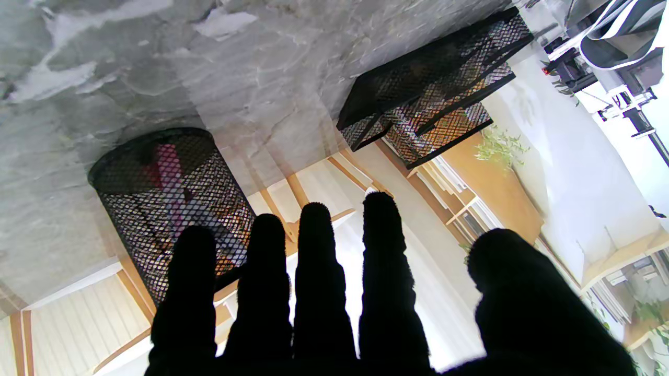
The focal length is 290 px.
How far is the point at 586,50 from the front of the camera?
1373 millimetres

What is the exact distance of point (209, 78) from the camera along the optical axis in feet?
0.49

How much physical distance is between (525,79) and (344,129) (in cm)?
71.3

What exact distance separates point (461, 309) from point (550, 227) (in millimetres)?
337

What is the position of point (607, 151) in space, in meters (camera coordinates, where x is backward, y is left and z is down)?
(-0.779, -0.776, -0.109)

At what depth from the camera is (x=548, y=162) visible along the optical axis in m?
0.69

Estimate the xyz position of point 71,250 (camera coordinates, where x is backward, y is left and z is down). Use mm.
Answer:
(-265, 241, 56)

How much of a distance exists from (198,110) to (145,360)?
1.216 ft

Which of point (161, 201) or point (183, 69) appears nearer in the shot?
point (183, 69)

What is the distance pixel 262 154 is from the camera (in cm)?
31.3

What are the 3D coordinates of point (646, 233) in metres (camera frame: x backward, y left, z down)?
(-0.726, -0.832, 0.111)

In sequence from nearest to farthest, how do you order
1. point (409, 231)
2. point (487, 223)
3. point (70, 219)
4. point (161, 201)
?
point (161, 201) < point (70, 219) < point (409, 231) < point (487, 223)

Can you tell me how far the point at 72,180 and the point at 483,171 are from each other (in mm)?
654

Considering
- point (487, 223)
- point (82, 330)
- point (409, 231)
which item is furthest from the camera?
point (487, 223)

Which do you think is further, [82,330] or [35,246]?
[82,330]

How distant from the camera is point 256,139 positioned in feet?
0.86

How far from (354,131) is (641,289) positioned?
2.839ft

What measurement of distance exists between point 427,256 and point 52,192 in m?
0.47

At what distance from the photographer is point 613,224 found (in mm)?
700

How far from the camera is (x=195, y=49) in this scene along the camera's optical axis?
0.12 meters

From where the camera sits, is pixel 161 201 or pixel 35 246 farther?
pixel 35 246

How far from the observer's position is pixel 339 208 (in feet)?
1.62

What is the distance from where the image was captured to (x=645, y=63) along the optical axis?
1.92 m
